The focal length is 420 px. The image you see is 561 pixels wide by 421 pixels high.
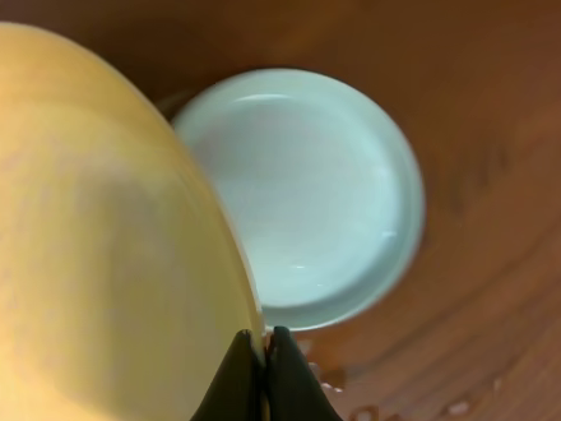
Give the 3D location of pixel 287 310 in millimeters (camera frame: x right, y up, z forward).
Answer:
(4, -69, 286)

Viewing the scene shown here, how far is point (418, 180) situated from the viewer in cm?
30.7

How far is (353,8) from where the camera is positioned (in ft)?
1.12

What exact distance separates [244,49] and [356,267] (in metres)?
0.19

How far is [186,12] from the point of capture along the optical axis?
13.07 inches

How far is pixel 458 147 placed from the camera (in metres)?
0.32

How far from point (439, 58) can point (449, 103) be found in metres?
0.04

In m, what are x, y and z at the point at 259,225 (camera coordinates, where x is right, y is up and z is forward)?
(-0.015, -0.011, 0.297)

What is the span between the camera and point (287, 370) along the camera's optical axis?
0.236ft

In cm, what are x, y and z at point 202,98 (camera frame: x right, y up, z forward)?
(-6.0, 8.5, 31.2)

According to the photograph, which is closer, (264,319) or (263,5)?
(264,319)

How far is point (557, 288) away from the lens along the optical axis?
0.999 ft

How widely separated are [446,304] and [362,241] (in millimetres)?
72

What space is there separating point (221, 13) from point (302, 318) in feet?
0.81

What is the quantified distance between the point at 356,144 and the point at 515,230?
13.1 centimetres

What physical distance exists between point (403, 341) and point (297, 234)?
10.3 cm

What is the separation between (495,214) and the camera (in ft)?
1.03

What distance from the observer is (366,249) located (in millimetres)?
299

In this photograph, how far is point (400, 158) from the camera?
12.22 inches

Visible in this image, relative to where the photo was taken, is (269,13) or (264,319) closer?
(264,319)
